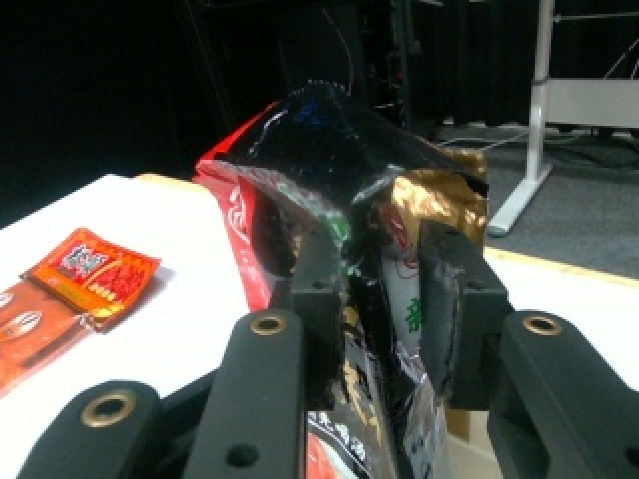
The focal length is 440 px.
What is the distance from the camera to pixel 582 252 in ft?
4.19

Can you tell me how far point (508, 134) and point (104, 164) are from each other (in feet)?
5.59

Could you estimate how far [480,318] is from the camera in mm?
74

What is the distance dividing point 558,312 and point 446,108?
207.1cm

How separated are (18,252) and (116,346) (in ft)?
0.94

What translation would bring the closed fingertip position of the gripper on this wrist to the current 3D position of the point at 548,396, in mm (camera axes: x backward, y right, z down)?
(57, 17, 14)

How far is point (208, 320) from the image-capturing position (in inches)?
15.39

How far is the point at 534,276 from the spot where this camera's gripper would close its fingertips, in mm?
293

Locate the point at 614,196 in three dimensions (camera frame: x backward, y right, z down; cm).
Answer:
(-147.1, 103.2, -15.1)

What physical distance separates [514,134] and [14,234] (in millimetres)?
1978

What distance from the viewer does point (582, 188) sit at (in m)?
1.55

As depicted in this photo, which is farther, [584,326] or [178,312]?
[178,312]

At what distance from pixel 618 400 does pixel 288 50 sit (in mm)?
1521

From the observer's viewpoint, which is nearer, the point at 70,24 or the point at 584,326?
the point at 584,326

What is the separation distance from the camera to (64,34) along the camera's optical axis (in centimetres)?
124.2

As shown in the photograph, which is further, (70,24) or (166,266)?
(70,24)

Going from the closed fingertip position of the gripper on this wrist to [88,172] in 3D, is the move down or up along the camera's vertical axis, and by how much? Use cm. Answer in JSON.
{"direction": "up", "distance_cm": 21.6}

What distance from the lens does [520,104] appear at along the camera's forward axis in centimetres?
196.9

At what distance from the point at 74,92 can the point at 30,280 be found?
103.5cm

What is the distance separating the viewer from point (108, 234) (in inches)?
22.18

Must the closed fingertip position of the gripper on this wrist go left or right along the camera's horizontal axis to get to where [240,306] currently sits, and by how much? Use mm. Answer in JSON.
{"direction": "left", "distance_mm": 84}

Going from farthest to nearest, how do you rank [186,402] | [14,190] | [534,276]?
[14,190]
[534,276]
[186,402]

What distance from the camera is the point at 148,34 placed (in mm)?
1432

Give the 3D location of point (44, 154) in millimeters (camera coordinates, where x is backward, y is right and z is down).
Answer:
(-1267, -785, -244)

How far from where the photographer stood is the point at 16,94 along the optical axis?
46.61 inches

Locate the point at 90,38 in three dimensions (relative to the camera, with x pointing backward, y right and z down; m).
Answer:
(-1.302, -0.675, -0.595)

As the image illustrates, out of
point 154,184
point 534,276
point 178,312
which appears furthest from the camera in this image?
point 154,184
